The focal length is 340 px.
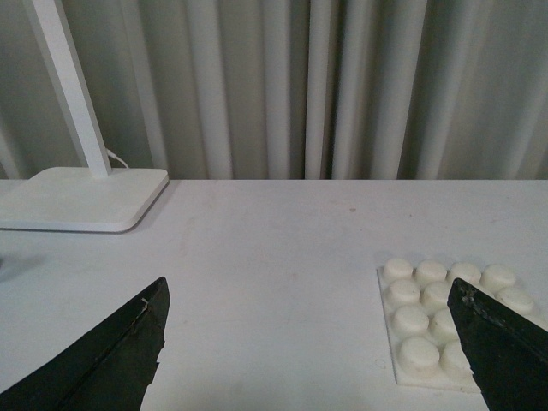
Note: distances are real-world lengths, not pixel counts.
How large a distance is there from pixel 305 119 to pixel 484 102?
0.28m

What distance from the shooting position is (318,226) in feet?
1.49

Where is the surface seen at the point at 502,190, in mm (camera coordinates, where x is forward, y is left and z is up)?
(529, -357, 30)

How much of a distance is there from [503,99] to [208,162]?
491 mm

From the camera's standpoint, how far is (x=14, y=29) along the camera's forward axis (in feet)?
1.68

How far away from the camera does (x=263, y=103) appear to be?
21.79 inches

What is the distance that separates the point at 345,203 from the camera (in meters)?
0.51

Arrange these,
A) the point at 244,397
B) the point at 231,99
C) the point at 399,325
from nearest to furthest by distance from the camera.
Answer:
the point at 244,397 < the point at 399,325 < the point at 231,99

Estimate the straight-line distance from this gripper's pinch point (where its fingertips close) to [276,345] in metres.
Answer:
0.22

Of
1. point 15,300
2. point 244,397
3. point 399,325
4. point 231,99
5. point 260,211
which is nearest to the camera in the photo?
point 244,397

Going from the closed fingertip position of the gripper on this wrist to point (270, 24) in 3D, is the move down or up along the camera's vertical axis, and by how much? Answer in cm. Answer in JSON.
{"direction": "up", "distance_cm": 28.5}

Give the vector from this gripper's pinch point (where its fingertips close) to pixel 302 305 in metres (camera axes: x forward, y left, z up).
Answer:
(0.236, -0.020, -0.072)

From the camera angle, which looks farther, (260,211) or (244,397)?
(260,211)

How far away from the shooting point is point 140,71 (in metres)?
0.52

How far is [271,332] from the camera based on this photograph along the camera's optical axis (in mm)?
308

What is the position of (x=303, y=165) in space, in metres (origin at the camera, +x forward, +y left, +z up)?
(0.606, -0.052, 0.078)

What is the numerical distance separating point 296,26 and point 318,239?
307 millimetres

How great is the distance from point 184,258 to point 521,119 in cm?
54.3

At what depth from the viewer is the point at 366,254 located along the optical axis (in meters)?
0.40

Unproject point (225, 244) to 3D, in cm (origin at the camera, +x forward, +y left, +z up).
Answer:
(42.3, 6.0, -4.3)

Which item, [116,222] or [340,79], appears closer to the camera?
[116,222]

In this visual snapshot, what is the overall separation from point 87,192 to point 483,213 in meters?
0.57

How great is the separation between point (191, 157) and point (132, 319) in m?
0.56

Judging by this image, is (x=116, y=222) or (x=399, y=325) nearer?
(x=399, y=325)

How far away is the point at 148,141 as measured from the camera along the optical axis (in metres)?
0.58

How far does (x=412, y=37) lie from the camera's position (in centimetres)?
46.0

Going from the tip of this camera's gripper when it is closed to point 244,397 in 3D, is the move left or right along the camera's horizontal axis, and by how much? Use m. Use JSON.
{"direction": "left", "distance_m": 0.030}
